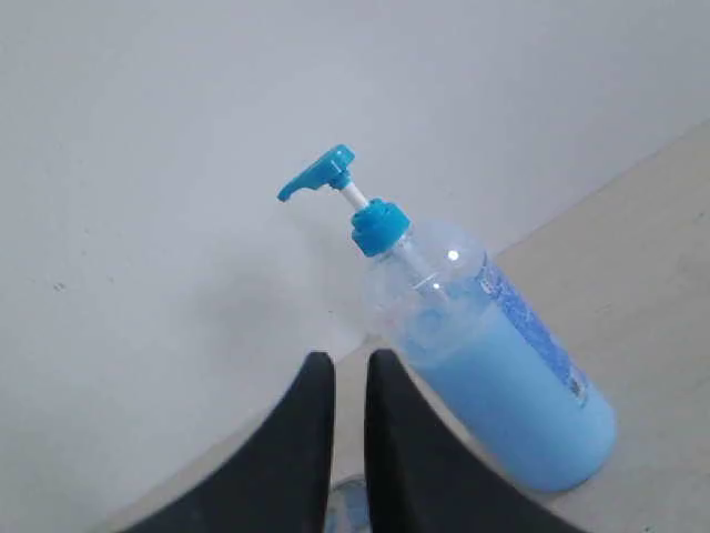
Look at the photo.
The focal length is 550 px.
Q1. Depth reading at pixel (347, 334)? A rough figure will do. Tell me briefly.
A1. I'd say 74 centimetres.

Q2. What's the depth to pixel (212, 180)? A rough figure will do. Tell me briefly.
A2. The camera is 67 centimetres from pixel (212, 180).

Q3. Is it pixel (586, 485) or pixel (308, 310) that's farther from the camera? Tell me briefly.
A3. Pixel (308, 310).

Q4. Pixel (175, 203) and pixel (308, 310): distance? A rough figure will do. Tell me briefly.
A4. My estimate is 22 centimetres.

